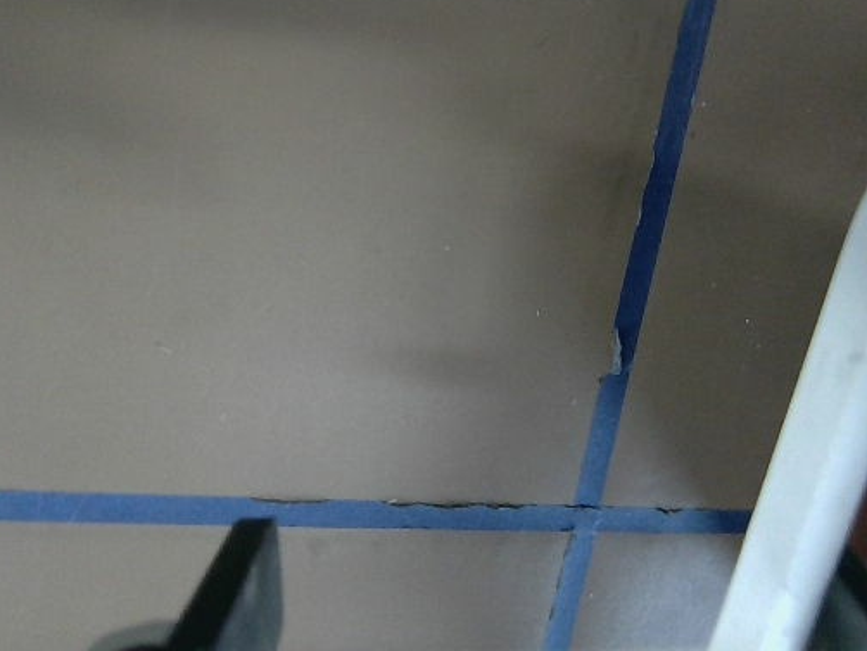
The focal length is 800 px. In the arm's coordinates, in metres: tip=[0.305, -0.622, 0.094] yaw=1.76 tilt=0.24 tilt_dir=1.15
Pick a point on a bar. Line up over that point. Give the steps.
Bar: at (835, 392)
Going straight down, the gripper lands at: (437, 358)
Offset right in the picture ~ 0.040 m
Offset up in the picture ~ 0.042 m (as if seen from straight overhead; perspective puts the point's pixel below the landing spot)
Picture right, in the arm's axes = (cos(yaw), sin(yaw)) = (cos(1.76), sin(1.76)) = (-0.188, 0.982)
Picture up, in the arm's axes = (-sin(yaw), cos(yaw)) = (-0.982, -0.188)
Move = offset right * picture right + offset up * picture up = 0.040 * (-0.188, 0.982) + 0.042 * (-0.982, -0.188) = (-0.049, 0.031) m
Target = tip + move = (0.305, -0.622) + (-0.049, 0.031) = (0.256, -0.591) m
Length of the move = sqrt((-0.049)**2 + 0.031**2) = 0.058 m
Lined up already (within 0.02 m)? 0.058 >= 0.02, so no
